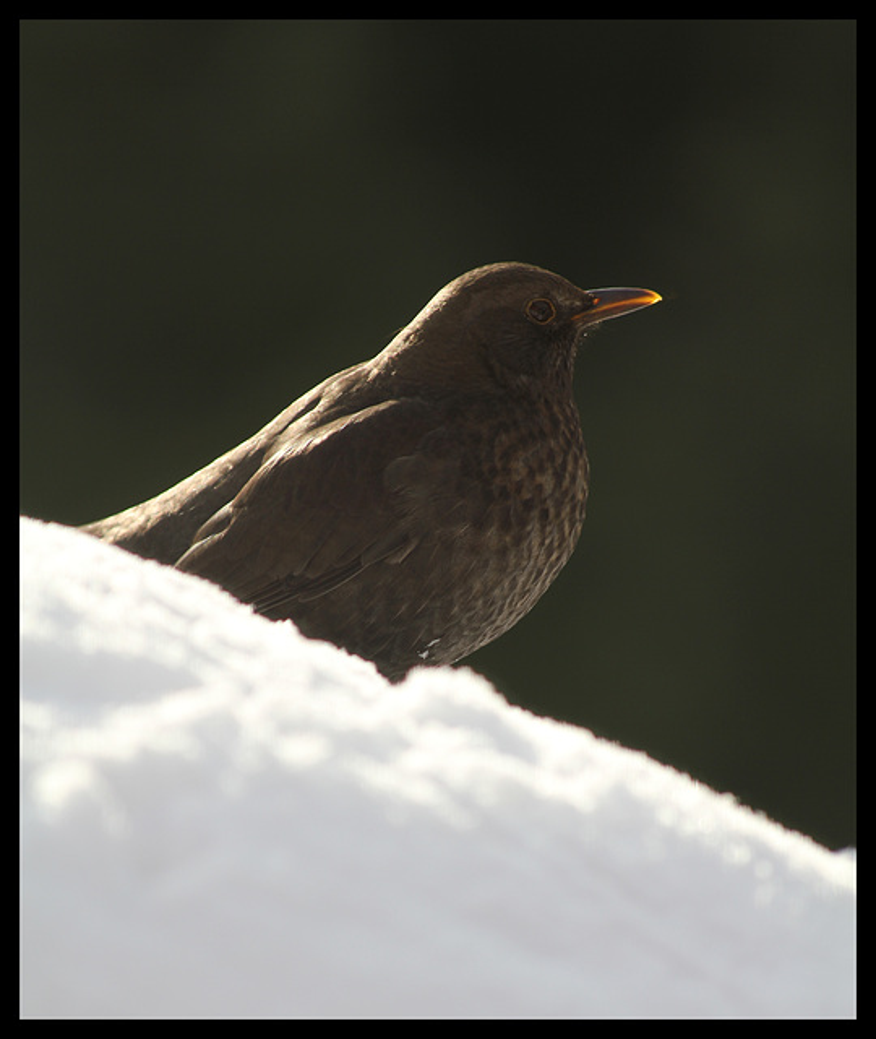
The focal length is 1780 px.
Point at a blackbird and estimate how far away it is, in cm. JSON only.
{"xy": [404, 482], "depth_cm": 50.6}
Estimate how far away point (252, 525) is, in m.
0.520
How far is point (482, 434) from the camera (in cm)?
51.3
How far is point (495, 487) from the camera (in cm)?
50.5
